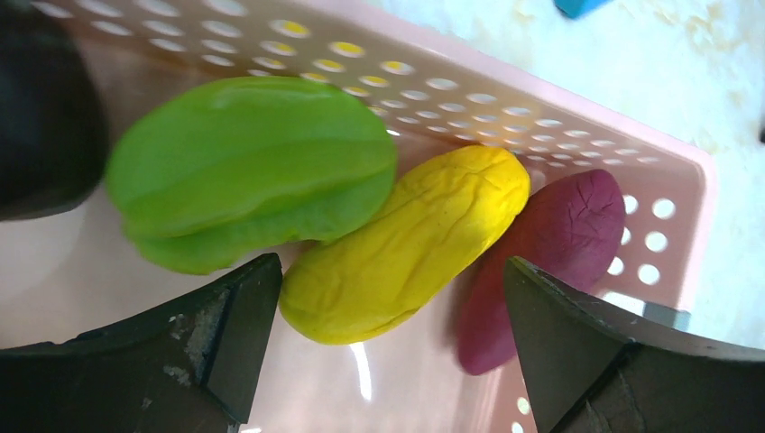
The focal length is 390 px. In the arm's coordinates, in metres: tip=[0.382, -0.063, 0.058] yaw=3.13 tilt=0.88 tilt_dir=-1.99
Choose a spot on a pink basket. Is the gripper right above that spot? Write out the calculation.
Pink basket: at (453, 98)
Spot straight below the gripper: (388, 267)
Error right in the picture ≈ 0.009 m
Error up in the picture ≈ 0.059 m
Picture right, in the arm's axes = (cos(yaw), sin(yaw)) = (cos(3.13), sin(3.13)) = (-1.000, 0.012)
Picture up, in the arm's axes = (-sin(yaw), cos(yaw)) = (-0.012, -1.000)
Move = error right · picture right + error up · picture up = 0.009 · (-1.000, 0.012) + 0.059 · (-0.012, -1.000) = (-0.010, -0.059) m
New position = tip + move = (0.382, -0.063) + (-0.010, -0.059) = (0.372, -0.122) m
Distance to move = √((-0.010)² + (-0.059)²) = 0.060 m
Lined up (within 0.02 m)? 0.060 ≥ 0.02, so no
